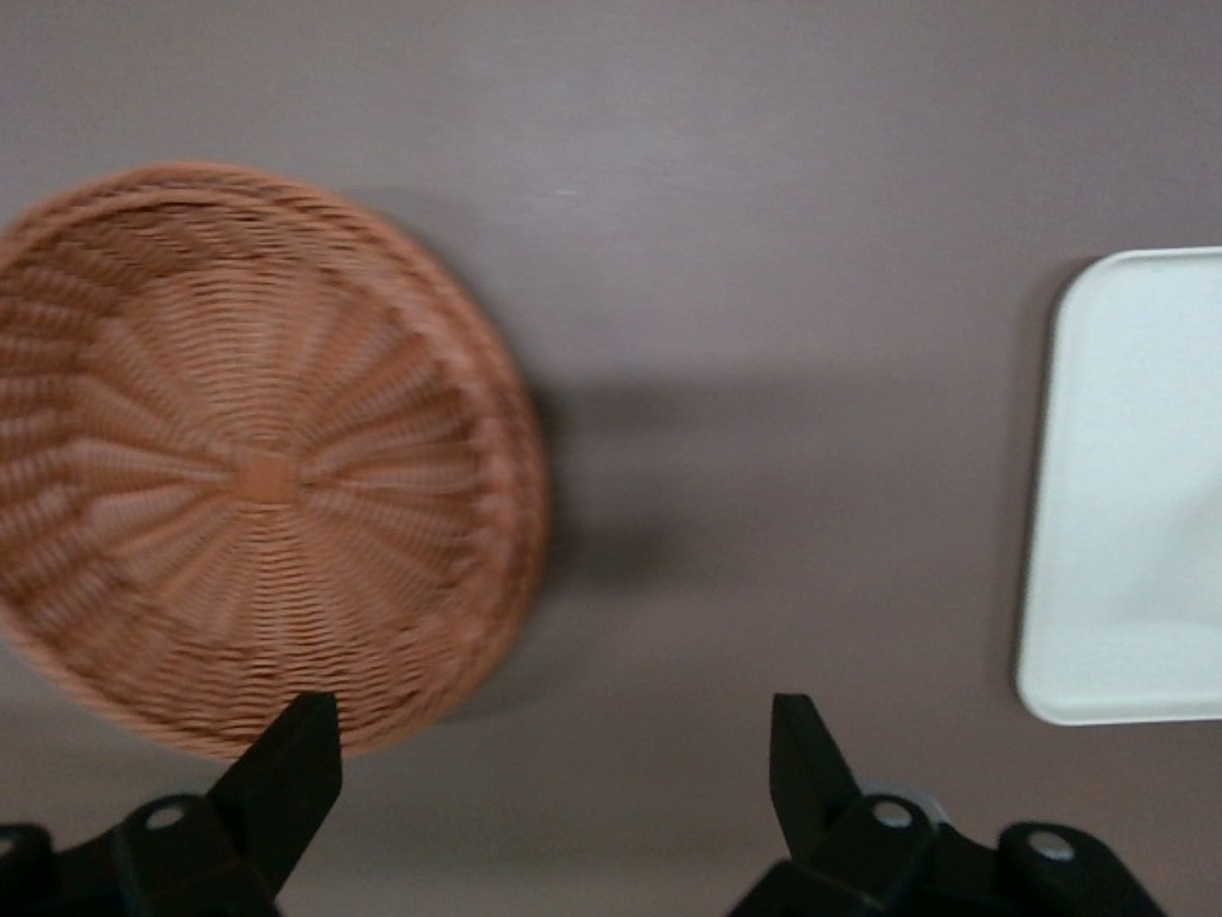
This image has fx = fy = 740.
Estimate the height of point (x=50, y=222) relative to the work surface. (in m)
approx. 0.053m
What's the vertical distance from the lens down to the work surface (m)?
approx. 0.384m
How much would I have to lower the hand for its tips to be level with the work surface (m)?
approx. 0.240m
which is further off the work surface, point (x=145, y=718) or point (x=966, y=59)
point (x=145, y=718)
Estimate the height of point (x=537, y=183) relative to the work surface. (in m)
approx. 0.000m
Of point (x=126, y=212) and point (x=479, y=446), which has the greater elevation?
point (x=126, y=212)
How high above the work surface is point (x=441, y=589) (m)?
approx. 0.017m
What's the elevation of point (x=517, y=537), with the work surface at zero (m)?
approx. 0.051m
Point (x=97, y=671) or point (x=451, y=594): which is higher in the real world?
point (x=97, y=671)
